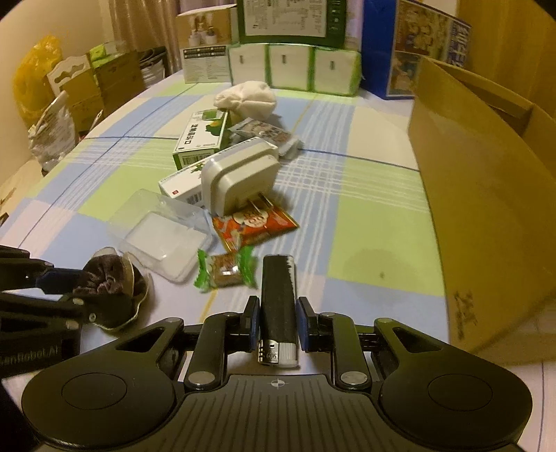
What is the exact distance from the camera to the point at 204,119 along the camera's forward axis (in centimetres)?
30.6

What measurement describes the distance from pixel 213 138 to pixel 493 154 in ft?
0.879

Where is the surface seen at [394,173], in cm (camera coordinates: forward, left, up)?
(27.4, -13.6, 7.7)

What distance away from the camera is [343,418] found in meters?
0.044

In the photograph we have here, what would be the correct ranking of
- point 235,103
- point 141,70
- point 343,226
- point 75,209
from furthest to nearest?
1. point 141,70
2. point 235,103
3. point 75,209
4. point 343,226

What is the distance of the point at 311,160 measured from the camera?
28.9 cm

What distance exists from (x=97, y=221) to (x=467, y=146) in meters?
0.355

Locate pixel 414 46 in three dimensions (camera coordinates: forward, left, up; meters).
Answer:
(0.343, -0.263, 0.370)

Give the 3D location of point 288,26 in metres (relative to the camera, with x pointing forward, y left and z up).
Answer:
(0.348, -0.020, 0.379)

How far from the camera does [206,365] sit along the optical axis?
6.3 cm

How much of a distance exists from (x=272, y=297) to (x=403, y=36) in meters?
0.496

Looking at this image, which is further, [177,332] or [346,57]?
[346,57]

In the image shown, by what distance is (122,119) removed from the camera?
415 millimetres

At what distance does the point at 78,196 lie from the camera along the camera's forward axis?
26.7 cm

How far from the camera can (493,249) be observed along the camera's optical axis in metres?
0.113

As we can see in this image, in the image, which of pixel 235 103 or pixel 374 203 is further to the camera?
pixel 235 103

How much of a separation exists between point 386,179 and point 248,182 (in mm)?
162

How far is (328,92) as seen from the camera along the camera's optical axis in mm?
428

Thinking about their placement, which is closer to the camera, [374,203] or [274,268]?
[274,268]

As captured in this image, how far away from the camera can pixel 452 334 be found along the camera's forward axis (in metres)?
0.145

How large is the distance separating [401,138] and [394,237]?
0.201 m

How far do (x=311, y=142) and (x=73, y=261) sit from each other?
1.012ft

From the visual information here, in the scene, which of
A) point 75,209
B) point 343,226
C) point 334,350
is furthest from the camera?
point 75,209
